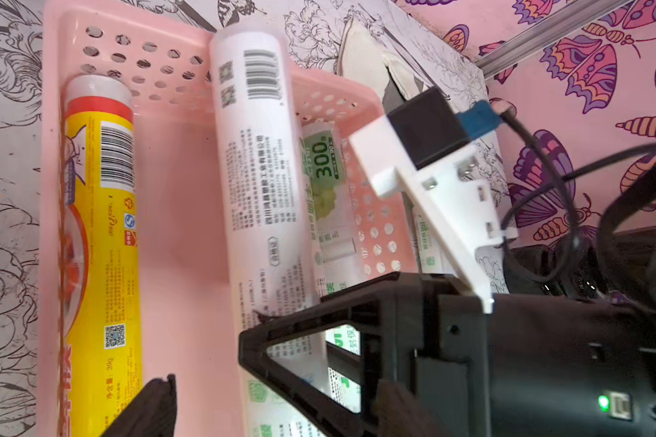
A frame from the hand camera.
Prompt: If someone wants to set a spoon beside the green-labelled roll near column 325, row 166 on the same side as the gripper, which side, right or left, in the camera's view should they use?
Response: left

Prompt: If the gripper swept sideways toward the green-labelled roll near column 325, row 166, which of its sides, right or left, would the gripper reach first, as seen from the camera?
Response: left

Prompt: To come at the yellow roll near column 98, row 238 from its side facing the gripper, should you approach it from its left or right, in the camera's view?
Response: right

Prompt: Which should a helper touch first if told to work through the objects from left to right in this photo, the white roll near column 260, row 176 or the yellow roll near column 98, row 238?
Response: the yellow roll

